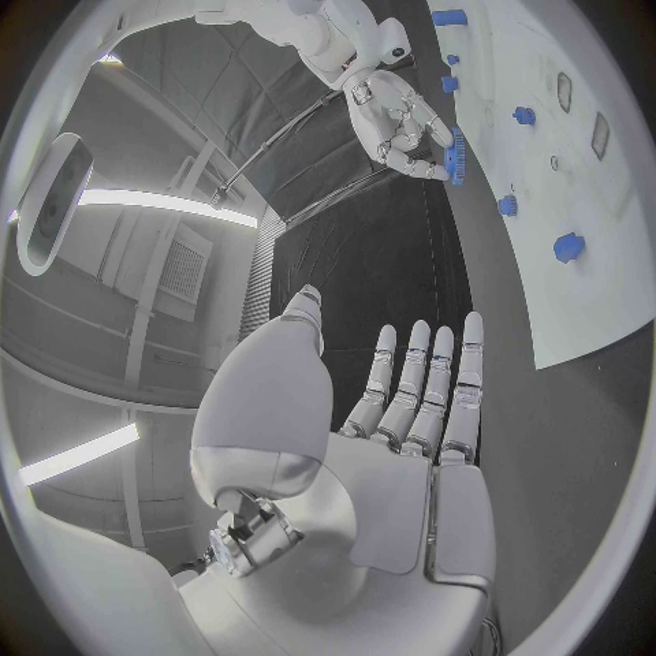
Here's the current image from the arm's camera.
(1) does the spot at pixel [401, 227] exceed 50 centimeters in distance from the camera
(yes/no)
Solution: yes
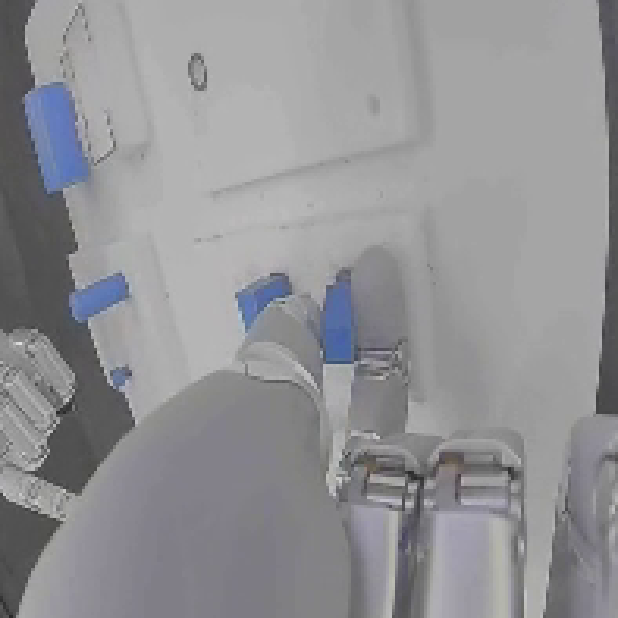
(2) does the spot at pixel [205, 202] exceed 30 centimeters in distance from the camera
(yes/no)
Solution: no
